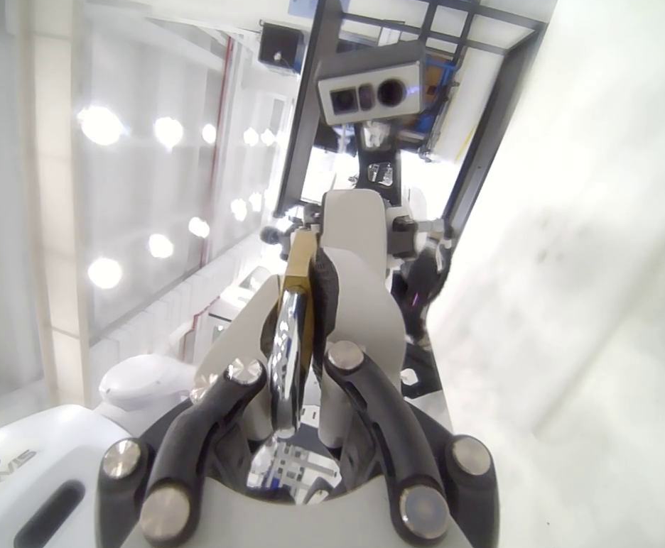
The point at 119,63 vs the point at 53,99: how much deeper into the scene is the first? Use a full sentence.
Answer:
The point at 119,63 sits deeper in the scene than the point at 53,99, by 57 cm.
The point at 56,103 vs the point at 606,319: how much deeper into the scene is the first? Use a full sentence.
Answer:
The point at 56,103 sits deeper in the scene than the point at 606,319, by 278 cm.
The point at 74,375 vs the point at 577,481: how much deeper into the scene is the first? Use a full sentence.
Answer:
The point at 74,375 sits deeper in the scene than the point at 577,481, by 356 cm.
what depth is the point at 122,253 at
Use a full sentence.
Answer:
As far as I can tell, the point at 122,253 is 427 cm from the camera.
